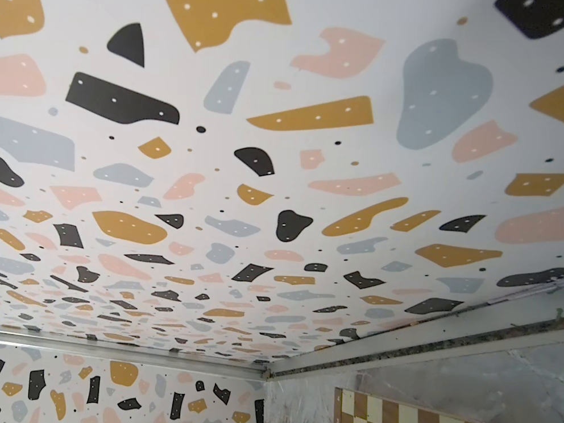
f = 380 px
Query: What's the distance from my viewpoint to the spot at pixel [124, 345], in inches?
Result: 30.3in
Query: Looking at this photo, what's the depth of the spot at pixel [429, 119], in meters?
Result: 0.208m
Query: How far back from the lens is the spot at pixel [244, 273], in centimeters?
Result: 39.3cm
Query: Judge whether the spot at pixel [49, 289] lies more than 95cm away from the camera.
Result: no
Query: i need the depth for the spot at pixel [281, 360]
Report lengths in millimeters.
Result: 796mm
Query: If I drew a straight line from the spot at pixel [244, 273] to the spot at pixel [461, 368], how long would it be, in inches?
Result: 8.3in
